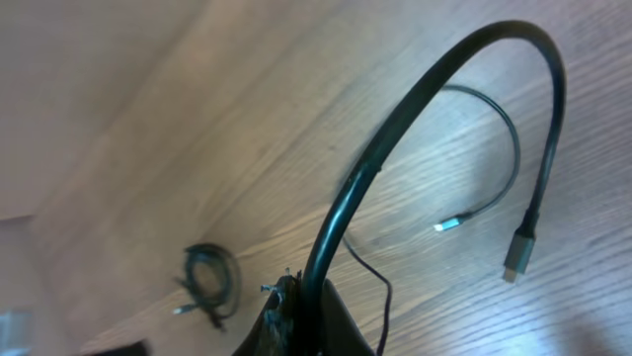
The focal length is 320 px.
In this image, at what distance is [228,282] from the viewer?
55.9 centimetres

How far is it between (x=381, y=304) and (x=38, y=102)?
2.067ft

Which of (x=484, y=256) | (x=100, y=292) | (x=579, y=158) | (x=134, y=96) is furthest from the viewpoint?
(x=100, y=292)

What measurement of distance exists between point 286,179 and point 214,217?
167 millimetres

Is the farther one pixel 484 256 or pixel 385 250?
pixel 385 250

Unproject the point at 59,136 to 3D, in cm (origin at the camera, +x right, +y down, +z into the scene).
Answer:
(-50.6, -7.9, 63.2)

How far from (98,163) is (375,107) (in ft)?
2.088

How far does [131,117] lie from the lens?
0.630 meters

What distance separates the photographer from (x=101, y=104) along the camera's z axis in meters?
0.607

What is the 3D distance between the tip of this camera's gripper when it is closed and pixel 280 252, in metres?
0.416

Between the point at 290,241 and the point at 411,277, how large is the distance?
7.10 inches

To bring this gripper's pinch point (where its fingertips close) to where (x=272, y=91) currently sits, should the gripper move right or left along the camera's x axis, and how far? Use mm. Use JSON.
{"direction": "left", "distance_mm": 60}

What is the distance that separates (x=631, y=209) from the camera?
0.300 m

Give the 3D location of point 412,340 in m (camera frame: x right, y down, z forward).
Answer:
(0.130, 0.215, 0.417)

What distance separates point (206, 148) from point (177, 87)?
125mm

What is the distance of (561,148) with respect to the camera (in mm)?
319

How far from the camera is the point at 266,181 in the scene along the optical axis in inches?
19.46

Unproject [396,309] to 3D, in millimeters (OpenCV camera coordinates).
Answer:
(110, 175, 422)

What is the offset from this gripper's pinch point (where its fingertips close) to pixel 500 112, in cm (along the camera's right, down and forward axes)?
(19.9, -10.3, 24.3)

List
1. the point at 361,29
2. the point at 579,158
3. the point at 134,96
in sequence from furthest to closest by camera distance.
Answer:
1. the point at 134,96
2. the point at 361,29
3. the point at 579,158

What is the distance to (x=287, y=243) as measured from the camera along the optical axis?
491mm

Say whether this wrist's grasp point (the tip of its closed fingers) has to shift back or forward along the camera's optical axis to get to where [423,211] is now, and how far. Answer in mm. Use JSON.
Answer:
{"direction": "forward", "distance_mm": 295}

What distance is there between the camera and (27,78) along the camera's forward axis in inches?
18.72

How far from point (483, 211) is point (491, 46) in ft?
0.581

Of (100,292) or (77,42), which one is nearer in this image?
(77,42)

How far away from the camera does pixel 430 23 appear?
1.183 feet

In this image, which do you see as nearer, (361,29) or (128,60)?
(361,29)
